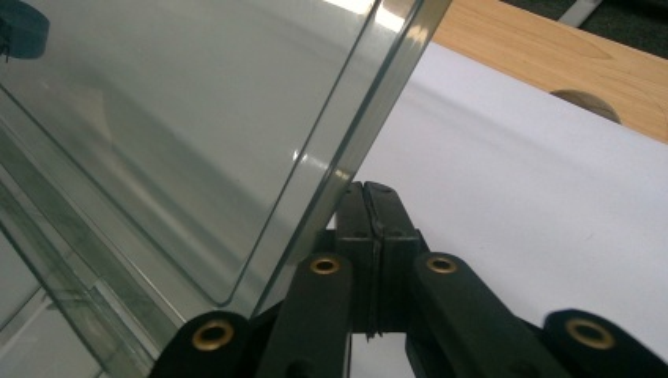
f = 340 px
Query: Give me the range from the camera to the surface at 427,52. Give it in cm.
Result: 23 centimeters
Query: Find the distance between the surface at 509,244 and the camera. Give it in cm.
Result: 16 centimeters
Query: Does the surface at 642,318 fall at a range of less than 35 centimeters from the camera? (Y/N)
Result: Y
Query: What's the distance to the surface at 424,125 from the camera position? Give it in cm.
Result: 20 centimeters
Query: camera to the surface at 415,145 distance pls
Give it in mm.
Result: 191 millimeters
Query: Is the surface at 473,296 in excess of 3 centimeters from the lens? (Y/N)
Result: Y
